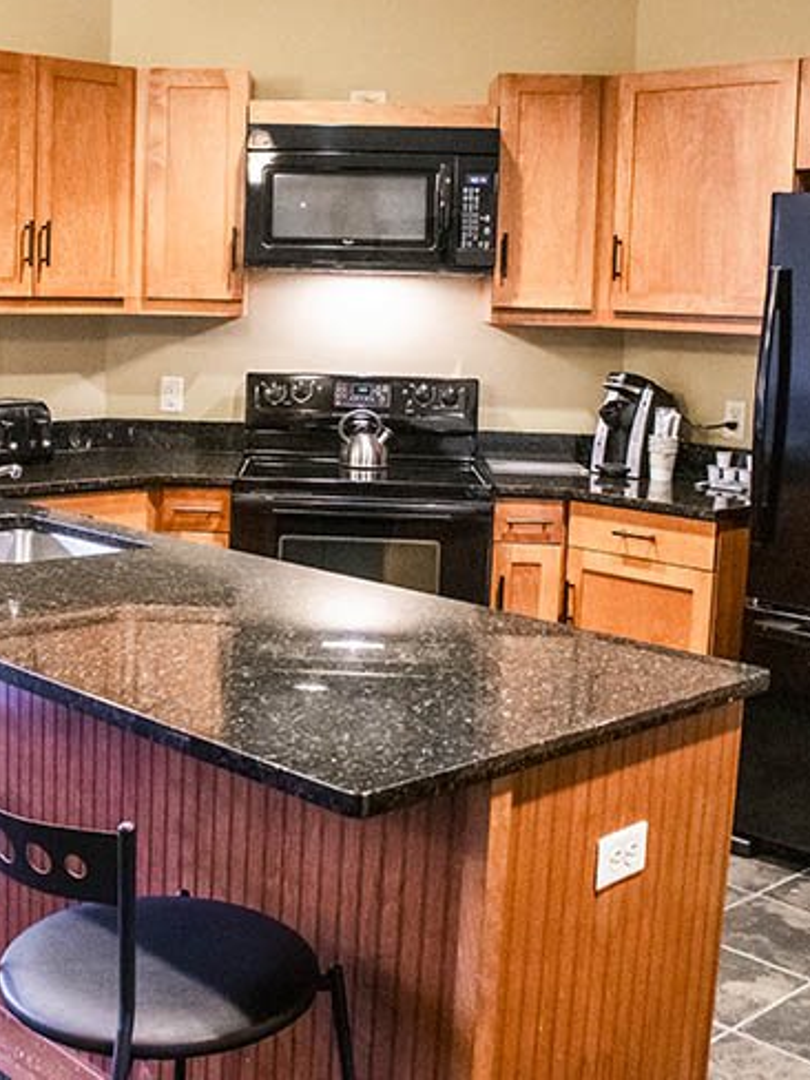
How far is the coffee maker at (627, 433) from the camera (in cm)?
474.6
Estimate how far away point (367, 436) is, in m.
4.797
